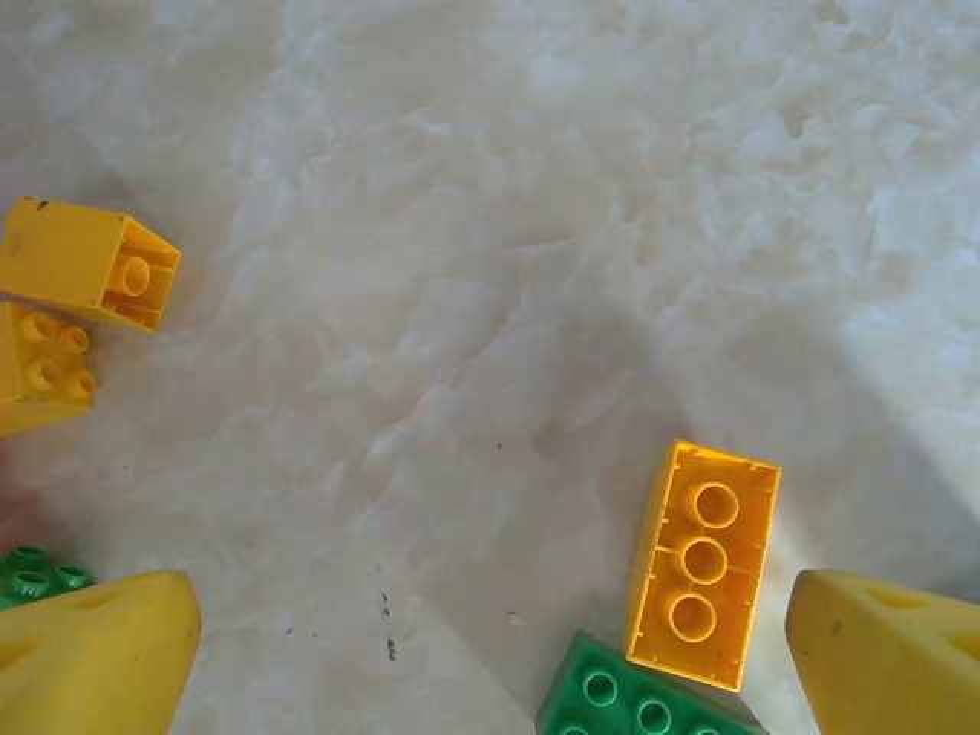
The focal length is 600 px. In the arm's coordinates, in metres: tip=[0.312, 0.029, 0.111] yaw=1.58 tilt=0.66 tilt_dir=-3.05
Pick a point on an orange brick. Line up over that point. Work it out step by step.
Orange brick: pixel (702, 565)
Where the gripper would land: (513, 549)
Offset right in the image ≈ 0.055 m
Offset up in the image ≈ -0.004 m
Image right, in the arm's axes = (cos(yaw), sin(yaw)) = (cos(1.58), sin(1.58)) = (-0.009, 1.000)
Image up, in the arm's axes = (-sin(yaw), cos(yaw)) = (-1.000, -0.009)
Move = offset right · image right + offset up · image up = 0.055 · (-0.009, 1.000) + (-0.004) · (-1.000, -0.009) = (0.004, 0.055) m
New position = tip + move = (0.312, 0.029) + (0.004, 0.055) = (0.316, 0.084) m
Distance to move = √(0.004² + 0.055²) = 0.055 m
Lined up before moving (within 0.02 m)? 0.055 ≥ 0.02, so no
